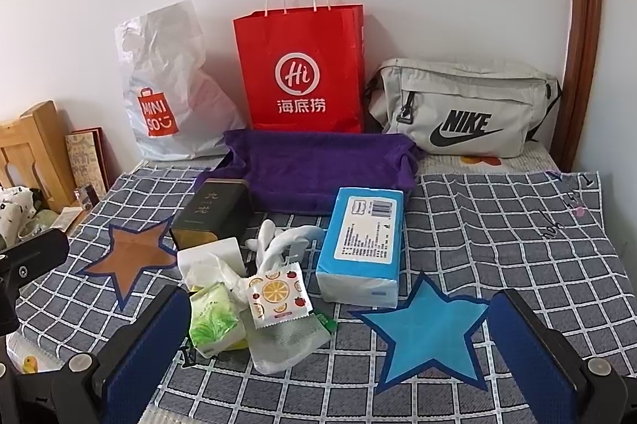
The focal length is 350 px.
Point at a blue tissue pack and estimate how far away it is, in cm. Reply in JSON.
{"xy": [362, 244], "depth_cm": 39.7}
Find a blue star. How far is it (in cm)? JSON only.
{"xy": [429, 331], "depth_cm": 34.9}
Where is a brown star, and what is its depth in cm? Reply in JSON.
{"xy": [135, 252], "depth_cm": 46.9}
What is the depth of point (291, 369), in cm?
32.8
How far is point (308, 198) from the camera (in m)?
0.515
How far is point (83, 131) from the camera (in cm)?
85.2
